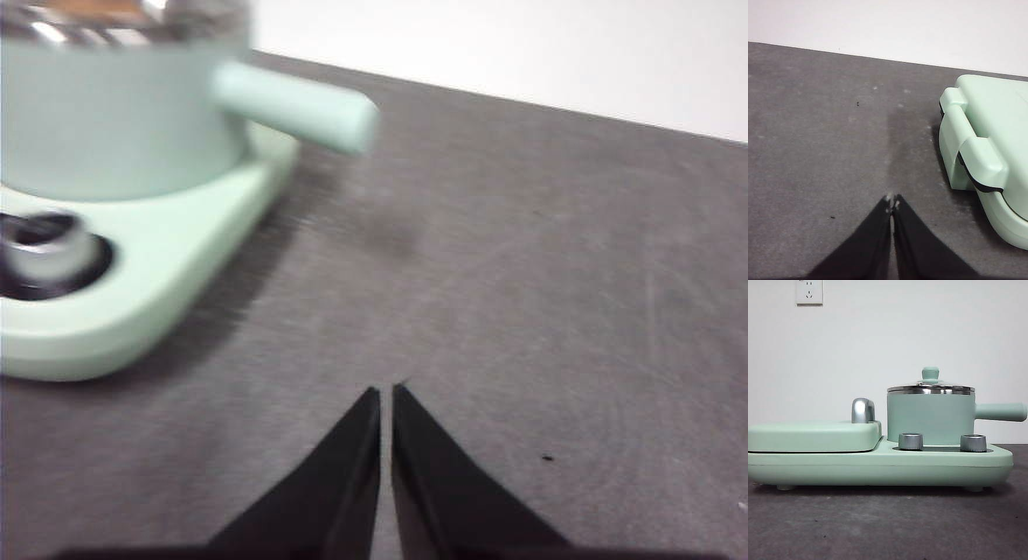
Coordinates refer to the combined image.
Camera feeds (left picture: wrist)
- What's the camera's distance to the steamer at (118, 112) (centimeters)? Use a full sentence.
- Along the camera's viewing axis, the steamer at (118, 112) is 25.1 cm out.
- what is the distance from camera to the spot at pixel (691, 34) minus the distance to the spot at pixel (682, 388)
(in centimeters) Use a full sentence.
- Taking the spot at pixel (682, 388) as the reference, the spot at pixel (691, 34) is farther away by 30.0 cm.
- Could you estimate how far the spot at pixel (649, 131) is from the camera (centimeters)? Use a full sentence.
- In this image, the depth of the spot at pixel (649, 131) is roughly 64.8 cm.
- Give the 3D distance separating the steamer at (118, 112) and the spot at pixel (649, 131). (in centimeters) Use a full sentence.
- The distance of the steamer at (118, 112) from the spot at pixel (649, 131) is about 60.9 cm.
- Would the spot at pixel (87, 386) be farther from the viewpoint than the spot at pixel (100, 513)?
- Yes
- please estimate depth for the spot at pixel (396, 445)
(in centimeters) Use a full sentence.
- The spot at pixel (396, 445) lies at roughly 10.8 cm from the camera.
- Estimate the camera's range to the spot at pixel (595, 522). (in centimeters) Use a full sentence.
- The depth of the spot at pixel (595, 522) is 22.9 cm.
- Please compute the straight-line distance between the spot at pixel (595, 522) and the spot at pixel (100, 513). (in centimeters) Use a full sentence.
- The vector from the spot at pixel (595, 522) to the spot at pixel (100, 513) has a length of 20.3 cm.
